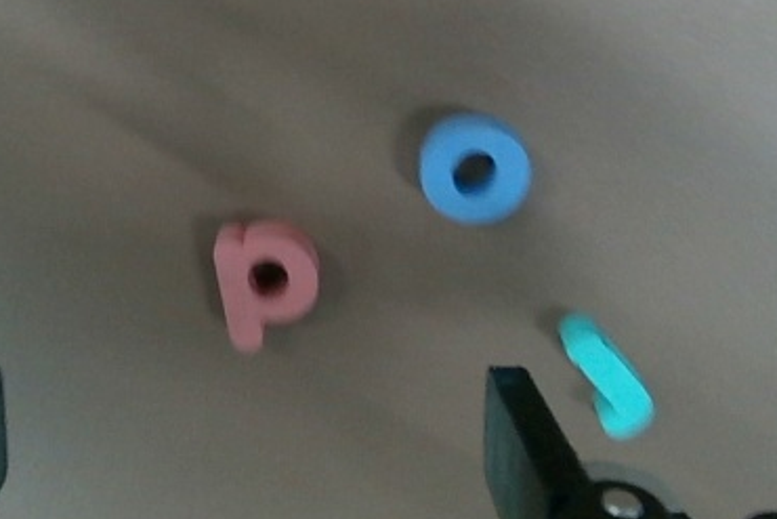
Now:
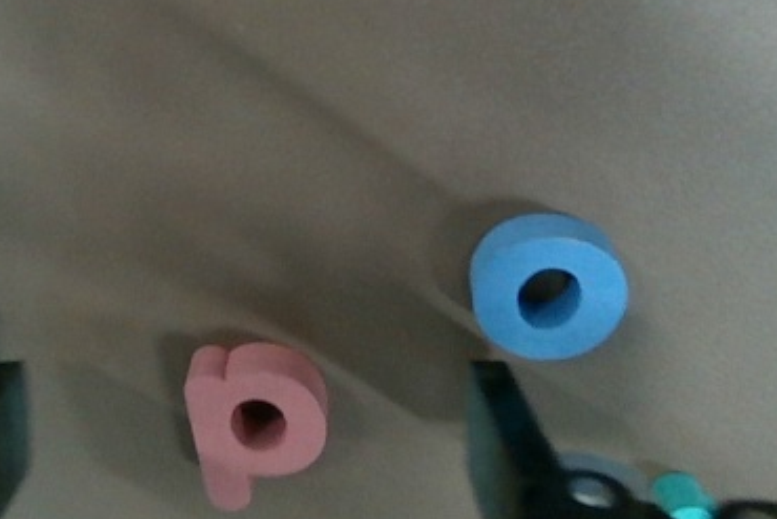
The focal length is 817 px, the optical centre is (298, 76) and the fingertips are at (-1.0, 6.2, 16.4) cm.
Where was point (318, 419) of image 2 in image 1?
[312, 275]
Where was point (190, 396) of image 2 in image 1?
[217, 260]
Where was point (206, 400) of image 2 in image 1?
[229, 263]
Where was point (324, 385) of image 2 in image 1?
[316, 250]
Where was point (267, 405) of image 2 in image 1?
[274, 265]
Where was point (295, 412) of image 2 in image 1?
[295, 270]
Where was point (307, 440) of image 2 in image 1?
[305, 291]
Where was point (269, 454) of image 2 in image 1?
[277, 304]
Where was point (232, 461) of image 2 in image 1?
[248, 311]
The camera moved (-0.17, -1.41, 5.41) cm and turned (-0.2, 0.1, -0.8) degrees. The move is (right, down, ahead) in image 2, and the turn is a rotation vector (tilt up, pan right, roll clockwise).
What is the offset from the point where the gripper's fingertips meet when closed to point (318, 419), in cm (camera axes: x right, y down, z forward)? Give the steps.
In image 1: (312, 275)
Lens distortion: small
With the camera's turn undone = (312, 275) rotated by (0.2, -0.1, 0.8) degrees = (308, 272)
Parallax in y = 272 - 419 = -147 px
Pixels from centre = 272 - 76 = 196 px
Depth = (focal length * move down - pixels from centre * move ahead) / parallax = (817 * (-1.41) - 196 * 5.41) / (-147) = (-1151.97 - 1060.36) / (-147) = -2212.33 / (-147) = 15.0 cm
Right of the camera = (x - centre x) * depth / focal length = (318 - 298) * 15.0 / 817 = 0.4 cm
Down from the camera = (y - centre y) * depth / focal length = (419 - 76) * 15.0 / 817 = 6.3 cm
From the fingertips = (right, down, depth) - fingertips = (0.4, 6.3, 15.0) - (-1.0, 6.2, 16.4) = (1.4, 0.1, -1.4) cm
If I closed now, would that point be between the fingertips? yes
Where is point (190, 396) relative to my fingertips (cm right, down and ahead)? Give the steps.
In image 1: (217, 260)
Lens distortion: small
With the camera's turn undone = (217, 260) rotated by (0.2, -0.1, 0.8) degrees = (213, 256)
Parallax in y = 256 - 396 = -140 px
Pixels from centre = 256 - 76 = 180 px
Depth = (focal length * move down - pixels from centre * move ahead) / parallax = (817 * (-1.41) - 180 * 5.41) / (-140) = (-1151.97 - 973.8) / (-140) = -2125.77 / (-140) = 15.2 cm
Right of the camera = (x - centre x) * depth / focal length = (190 - 298) * 15.2 / 817 = -2.0 cm
Down from the camera = (y - centre y) * depth / focal length = (396 - 76) * 15.2 / 817 = 6.0 cm
From the fingertips = (right, down, depth) - fingertips = (-2.0, 6.0, 15.2) - (-1.0, 6.2, 16.4) = (-1.0, -0.2, -1.2) cm
If I closed now, would that point be between the fingertips? yes
